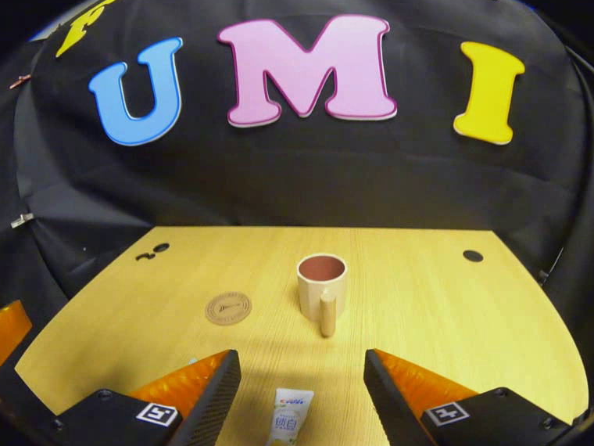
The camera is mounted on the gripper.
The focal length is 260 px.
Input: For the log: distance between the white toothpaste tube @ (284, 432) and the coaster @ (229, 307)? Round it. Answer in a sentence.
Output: I'd say 27 cm.
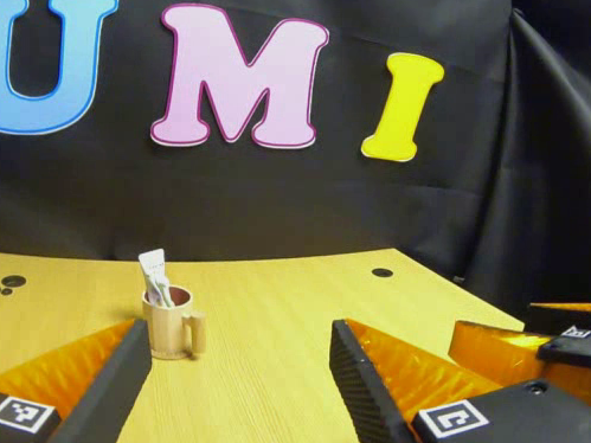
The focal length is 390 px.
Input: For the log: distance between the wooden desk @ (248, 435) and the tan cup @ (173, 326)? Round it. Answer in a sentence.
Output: I'd say 21 cm.
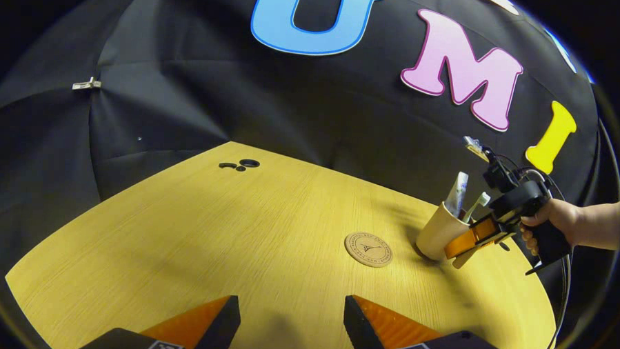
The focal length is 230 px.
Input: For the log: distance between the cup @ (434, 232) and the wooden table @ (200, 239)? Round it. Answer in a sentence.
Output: I'd say 39 cm.
